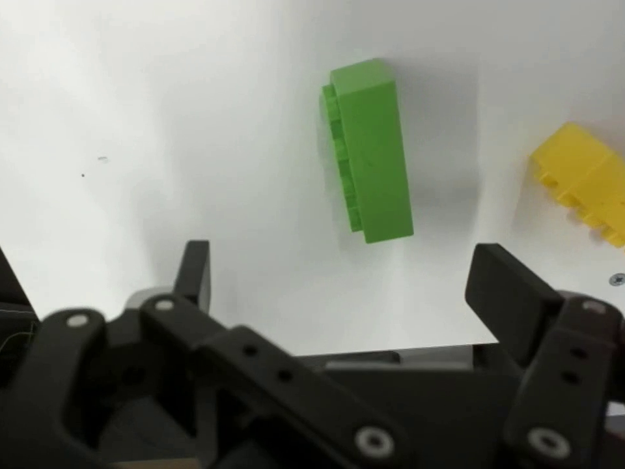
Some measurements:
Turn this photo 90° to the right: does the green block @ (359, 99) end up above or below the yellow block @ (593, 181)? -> above
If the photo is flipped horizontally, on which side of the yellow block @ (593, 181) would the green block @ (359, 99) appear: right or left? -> right
